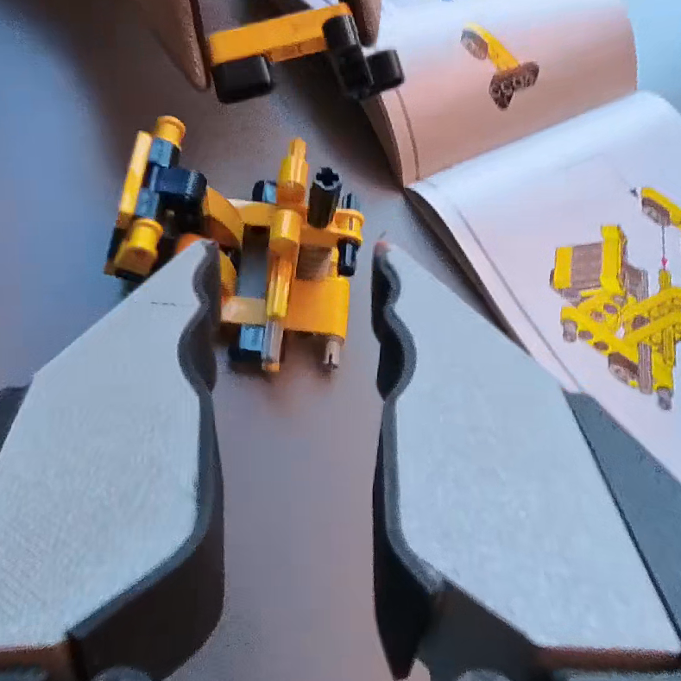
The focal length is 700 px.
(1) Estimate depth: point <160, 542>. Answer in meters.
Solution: It's 0.072 m away.
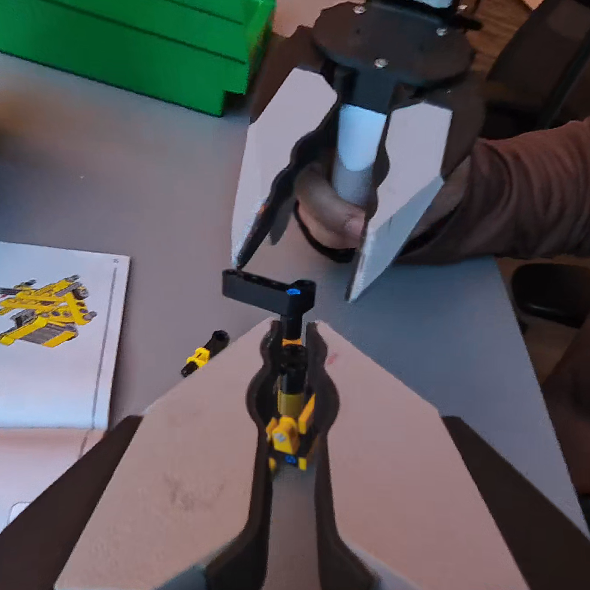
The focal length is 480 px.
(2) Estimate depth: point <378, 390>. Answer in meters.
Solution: It's 0.099 m away.
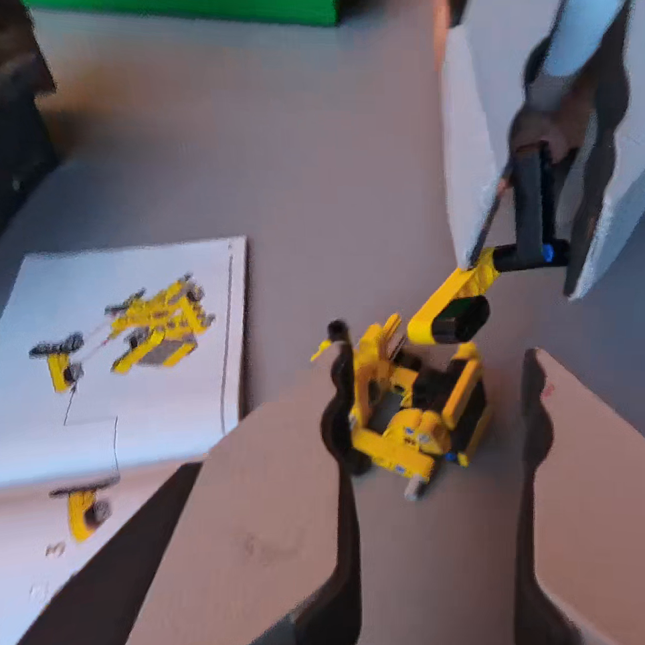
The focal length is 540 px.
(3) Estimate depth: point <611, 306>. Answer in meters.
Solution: It's 0.234 m away.
